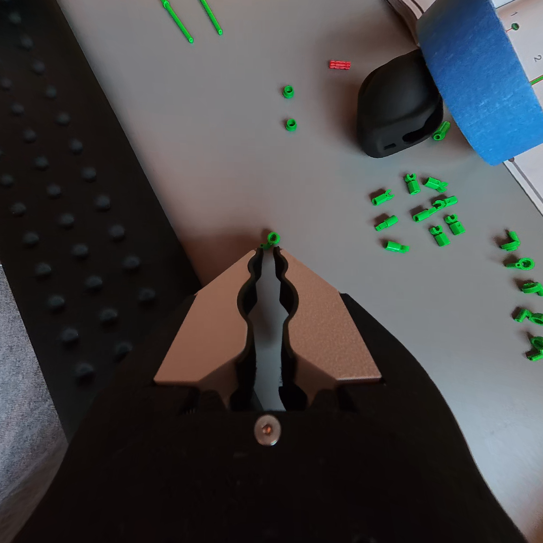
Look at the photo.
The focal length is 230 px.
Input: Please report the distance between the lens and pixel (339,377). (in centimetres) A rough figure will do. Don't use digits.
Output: Six centimetres.
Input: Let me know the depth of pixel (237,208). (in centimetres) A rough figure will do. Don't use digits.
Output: Sixteen centimetres.
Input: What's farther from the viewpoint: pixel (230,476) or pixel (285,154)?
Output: Pixel (285,154).
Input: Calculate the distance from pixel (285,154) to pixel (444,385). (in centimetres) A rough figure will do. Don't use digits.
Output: Nineteen centimetres.
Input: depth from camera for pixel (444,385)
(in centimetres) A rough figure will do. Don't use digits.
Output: Fourteen centimetres.
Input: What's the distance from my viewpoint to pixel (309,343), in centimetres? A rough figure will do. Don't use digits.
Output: Eight centimetres.
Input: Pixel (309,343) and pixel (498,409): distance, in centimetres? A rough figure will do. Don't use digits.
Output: Sixteen centimetres.
